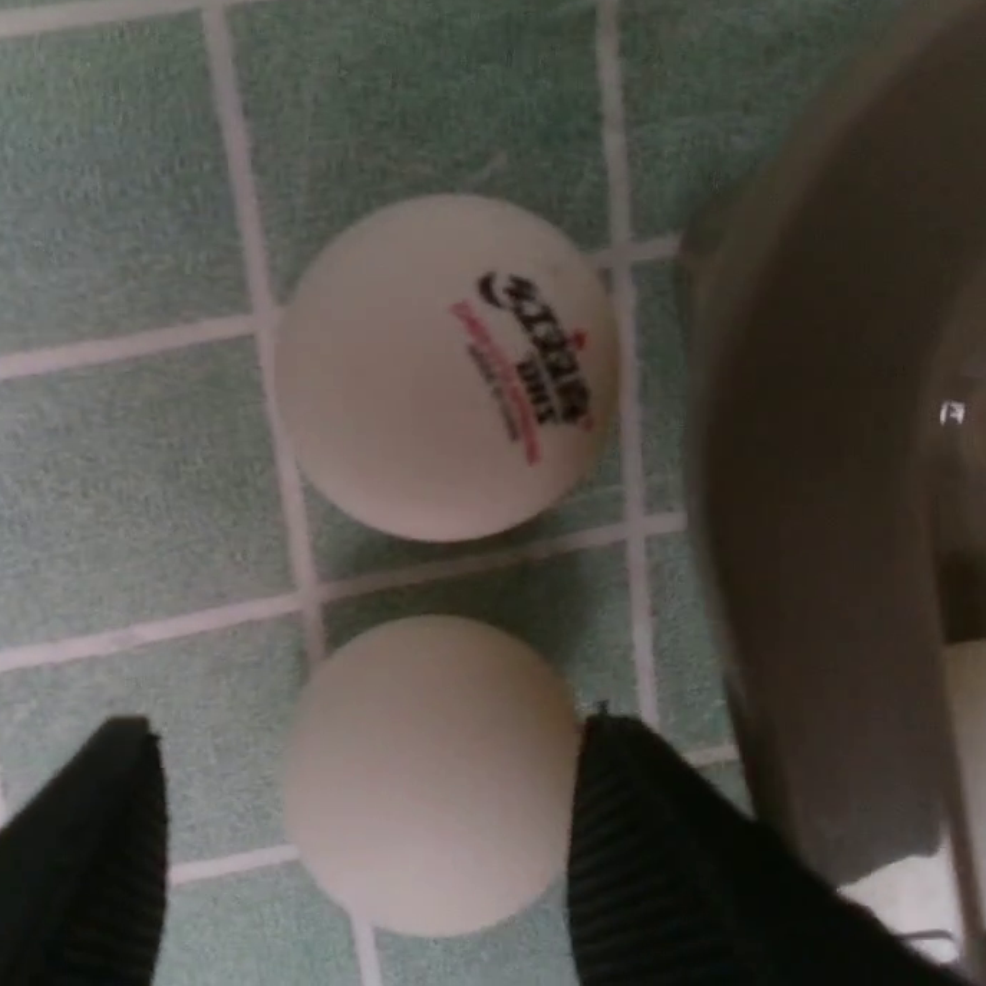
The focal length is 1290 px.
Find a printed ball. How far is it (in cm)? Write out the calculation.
Location: (448, 368)
Endpoints: (427, 195), (470, 540)
Size in pixels = √((470 - 427)² + (540 - 195)²) = 348 px
Physical size ≈ 3.7 cm
Depth = focal length × physical size / size in pixels = 1290 × 3.7 / 348 = 13.7 cm
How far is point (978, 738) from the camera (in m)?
0.162
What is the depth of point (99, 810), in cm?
9.5
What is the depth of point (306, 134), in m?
0.156
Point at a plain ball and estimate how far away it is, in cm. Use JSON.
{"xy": [429, 772], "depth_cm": 14.9}
